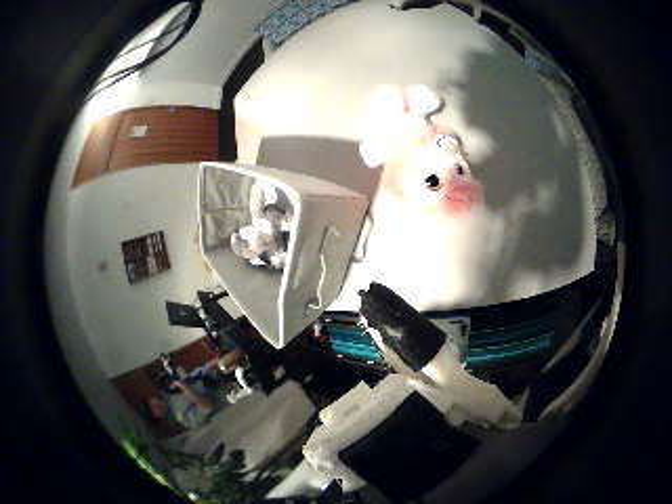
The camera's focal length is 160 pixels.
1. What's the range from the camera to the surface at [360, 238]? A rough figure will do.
28 centimetres
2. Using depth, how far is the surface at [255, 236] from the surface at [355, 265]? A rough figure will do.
22 centimetres
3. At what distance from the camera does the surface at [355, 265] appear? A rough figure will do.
29 centimetres
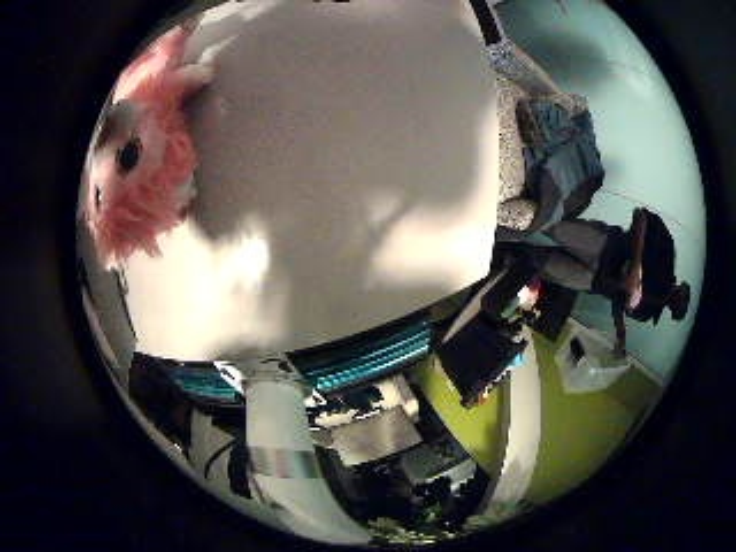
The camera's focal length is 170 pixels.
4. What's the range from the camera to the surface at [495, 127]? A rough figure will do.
17 centimetres
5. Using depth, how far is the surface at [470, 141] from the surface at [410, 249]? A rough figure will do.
13 centimetres
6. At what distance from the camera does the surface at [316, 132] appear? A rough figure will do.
10 centimetres
